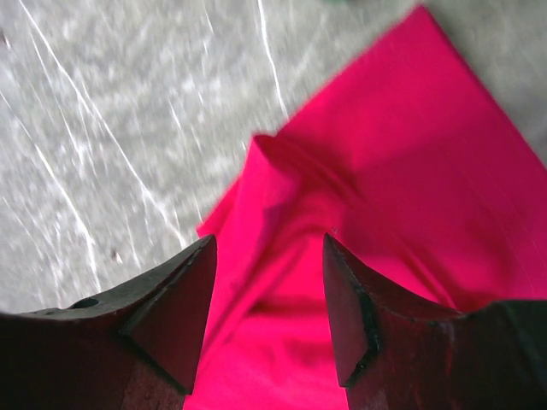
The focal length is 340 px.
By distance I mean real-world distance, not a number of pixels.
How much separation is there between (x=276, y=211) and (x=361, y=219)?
40 mm

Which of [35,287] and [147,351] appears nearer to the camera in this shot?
[147,351]

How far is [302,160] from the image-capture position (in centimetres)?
15.9

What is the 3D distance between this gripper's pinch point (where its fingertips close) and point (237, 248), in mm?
29

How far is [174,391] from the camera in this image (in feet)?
0.304

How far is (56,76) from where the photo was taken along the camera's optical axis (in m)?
0.251

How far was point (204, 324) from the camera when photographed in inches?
4.97

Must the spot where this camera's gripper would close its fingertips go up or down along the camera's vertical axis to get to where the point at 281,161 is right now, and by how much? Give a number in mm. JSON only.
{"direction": "up", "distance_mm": 37}

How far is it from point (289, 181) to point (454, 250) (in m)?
0.077

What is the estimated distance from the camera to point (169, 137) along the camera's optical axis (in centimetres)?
21.3

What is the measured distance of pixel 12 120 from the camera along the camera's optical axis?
31.0 centimetres

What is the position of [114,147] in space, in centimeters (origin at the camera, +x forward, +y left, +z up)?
(24.5, 12.2, 4.1)

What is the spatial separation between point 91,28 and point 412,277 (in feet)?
0.796

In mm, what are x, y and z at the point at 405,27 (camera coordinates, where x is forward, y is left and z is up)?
(127, -48, 67)

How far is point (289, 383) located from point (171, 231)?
13.0 centimetres

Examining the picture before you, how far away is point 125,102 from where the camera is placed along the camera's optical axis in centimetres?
22.3

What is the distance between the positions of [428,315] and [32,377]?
0.216 feet

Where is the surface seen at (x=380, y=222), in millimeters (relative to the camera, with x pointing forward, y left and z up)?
(154, -46, -9)

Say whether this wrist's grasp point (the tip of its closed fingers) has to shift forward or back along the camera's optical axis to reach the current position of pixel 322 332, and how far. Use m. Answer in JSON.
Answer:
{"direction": "forward", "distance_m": 0.033}

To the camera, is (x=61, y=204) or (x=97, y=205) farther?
(x=61, y=204)

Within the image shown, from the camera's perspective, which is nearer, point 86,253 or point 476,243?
point 476,243

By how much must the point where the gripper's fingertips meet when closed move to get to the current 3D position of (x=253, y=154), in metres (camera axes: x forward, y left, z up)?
(0.002, 0.007, 0.041)

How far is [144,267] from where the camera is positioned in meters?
0.279

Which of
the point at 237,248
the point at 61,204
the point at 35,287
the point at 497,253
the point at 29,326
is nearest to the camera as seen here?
the point at 29,326

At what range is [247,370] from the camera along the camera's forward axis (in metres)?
0.209

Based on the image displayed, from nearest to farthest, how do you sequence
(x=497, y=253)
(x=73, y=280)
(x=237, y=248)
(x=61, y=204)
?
1. (x=497, y=253)
2. (x=237, y=248)
3. (x=61, y=204)
4. (x=73, y=280)

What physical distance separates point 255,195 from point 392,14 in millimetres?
92
